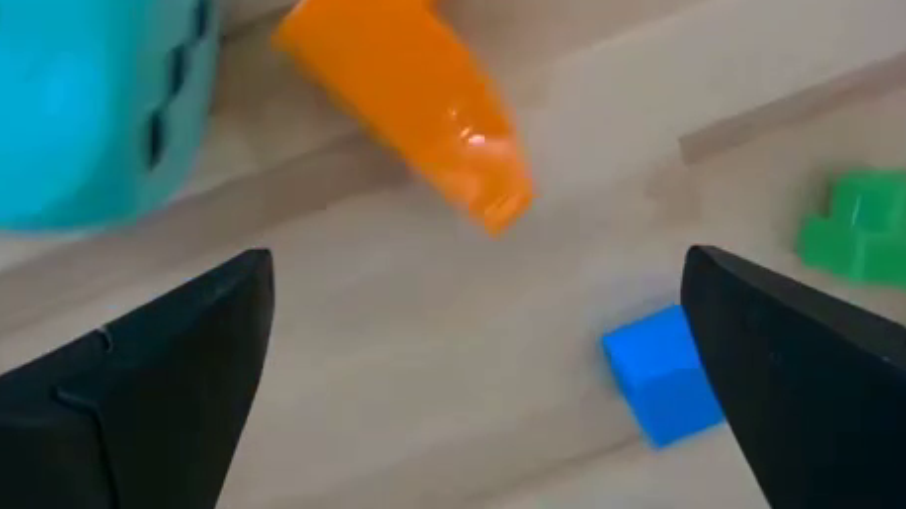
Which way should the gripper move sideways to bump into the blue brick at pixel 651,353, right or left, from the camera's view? right
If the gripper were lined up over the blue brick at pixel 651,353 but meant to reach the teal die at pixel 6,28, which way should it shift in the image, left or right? left
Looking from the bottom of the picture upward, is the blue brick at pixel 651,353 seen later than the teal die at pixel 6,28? no
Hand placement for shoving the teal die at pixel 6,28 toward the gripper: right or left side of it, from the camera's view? left
